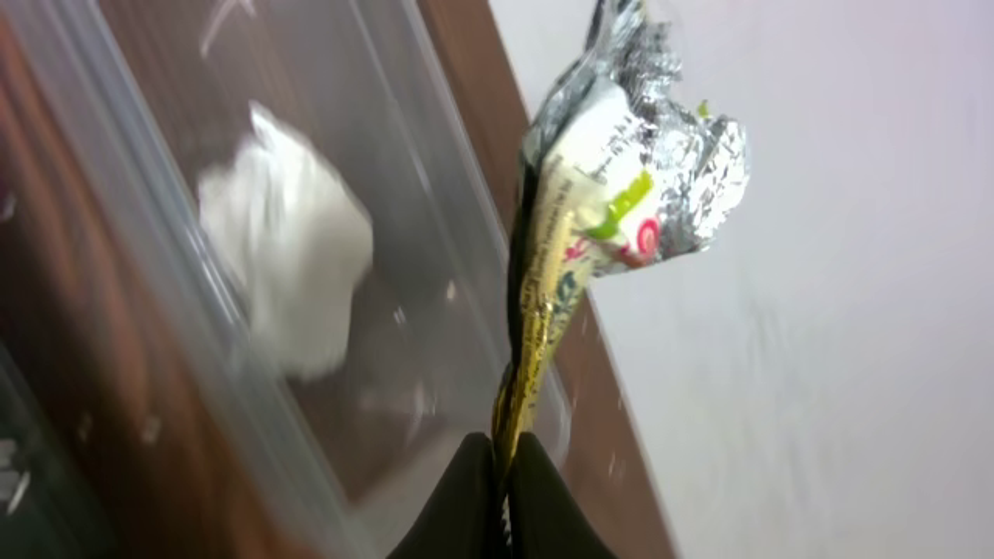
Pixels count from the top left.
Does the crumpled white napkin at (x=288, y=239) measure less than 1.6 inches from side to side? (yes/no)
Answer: no
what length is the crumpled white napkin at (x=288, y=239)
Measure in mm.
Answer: 124 millimetres
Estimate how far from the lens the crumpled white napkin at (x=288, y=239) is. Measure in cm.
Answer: 24.6 centimetres
